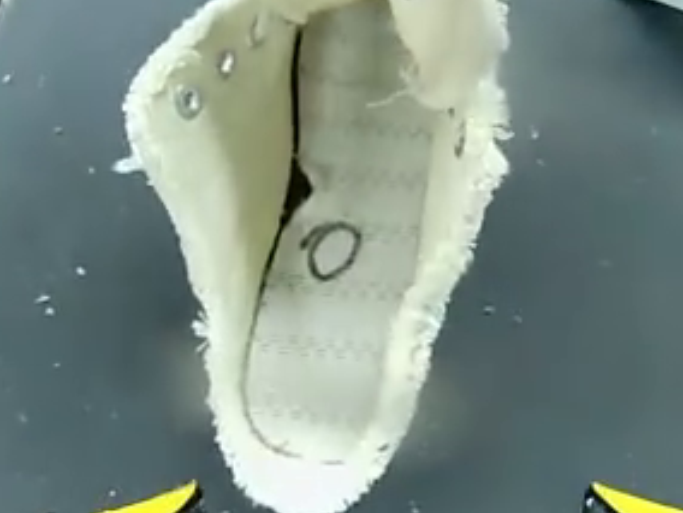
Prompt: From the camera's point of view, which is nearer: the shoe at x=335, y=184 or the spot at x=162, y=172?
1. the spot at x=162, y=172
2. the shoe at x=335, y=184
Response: 1

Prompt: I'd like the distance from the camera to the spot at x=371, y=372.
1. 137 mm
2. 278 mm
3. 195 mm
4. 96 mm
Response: 3

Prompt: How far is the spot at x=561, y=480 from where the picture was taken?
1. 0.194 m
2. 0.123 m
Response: 1

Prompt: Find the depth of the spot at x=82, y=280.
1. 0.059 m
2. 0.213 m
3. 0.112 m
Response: 2

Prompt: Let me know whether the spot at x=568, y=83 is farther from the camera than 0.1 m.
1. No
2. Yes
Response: 2

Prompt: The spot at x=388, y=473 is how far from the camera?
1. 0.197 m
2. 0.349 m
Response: 1

